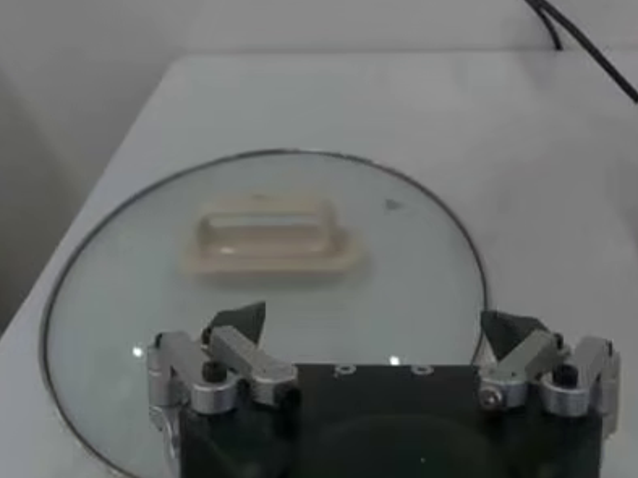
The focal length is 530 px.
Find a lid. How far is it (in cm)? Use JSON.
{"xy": [305, 230], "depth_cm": 31.3}
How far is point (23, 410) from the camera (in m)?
0.278
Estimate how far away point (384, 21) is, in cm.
59.2
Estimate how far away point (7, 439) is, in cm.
26.7
